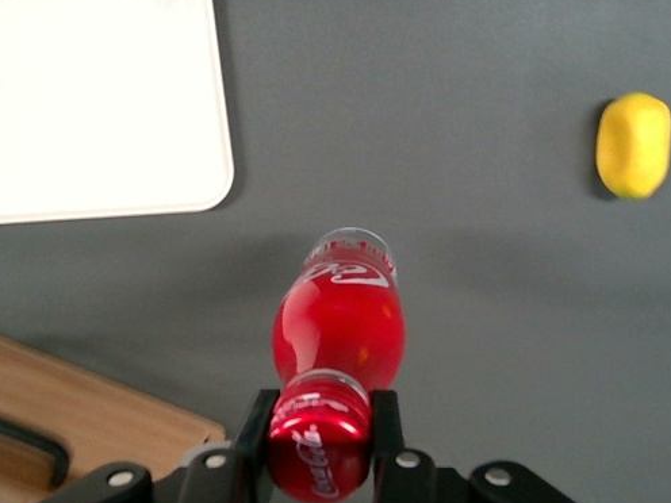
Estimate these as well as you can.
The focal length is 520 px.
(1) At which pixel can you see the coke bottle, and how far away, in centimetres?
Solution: (338, 326), 17.7 centimeters
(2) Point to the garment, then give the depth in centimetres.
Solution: No garment in view, so I can't say.
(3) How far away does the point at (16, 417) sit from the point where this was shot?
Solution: 41.5 centimeters, roughly.
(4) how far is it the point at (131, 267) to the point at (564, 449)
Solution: Roughly 44.8 centimeters in a straight line.
